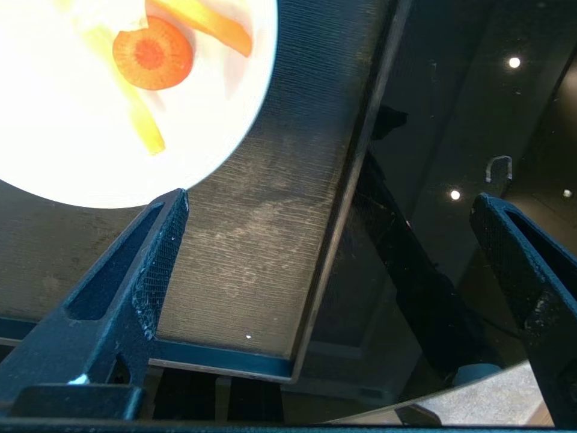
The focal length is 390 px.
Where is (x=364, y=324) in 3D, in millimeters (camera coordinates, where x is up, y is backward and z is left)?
(-63, -224, -45)

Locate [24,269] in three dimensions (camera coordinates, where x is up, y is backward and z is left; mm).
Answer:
(-27, -202, 136)

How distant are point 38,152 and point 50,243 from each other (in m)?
0.075

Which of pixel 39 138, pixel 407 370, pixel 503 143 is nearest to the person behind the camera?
pixel 39 138

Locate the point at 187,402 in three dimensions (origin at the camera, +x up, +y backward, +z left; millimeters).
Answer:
(-118, -247, 64)

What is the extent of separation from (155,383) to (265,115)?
183 mm

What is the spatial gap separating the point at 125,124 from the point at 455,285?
0.598ft

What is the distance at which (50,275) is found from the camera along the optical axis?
0.671 feet

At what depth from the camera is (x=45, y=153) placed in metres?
0.138

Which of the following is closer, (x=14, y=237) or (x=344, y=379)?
(x=14, y=237)

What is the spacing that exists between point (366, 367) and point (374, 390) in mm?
21

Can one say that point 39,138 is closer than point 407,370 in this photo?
Yes

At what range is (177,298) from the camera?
21.0 cm

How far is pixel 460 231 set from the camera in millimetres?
197

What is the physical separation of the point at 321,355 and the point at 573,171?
0.169m

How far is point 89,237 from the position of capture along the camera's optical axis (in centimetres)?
19.5

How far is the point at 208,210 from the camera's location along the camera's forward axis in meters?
0.189

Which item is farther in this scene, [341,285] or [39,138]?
[341,285]

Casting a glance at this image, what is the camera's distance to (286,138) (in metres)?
0.172

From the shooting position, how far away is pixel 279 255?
0.653 feet

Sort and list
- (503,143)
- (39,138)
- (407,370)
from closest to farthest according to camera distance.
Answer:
(39,138) < (503,143) < (407,370)

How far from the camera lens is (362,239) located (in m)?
0.200

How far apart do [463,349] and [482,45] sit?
17.0 cm
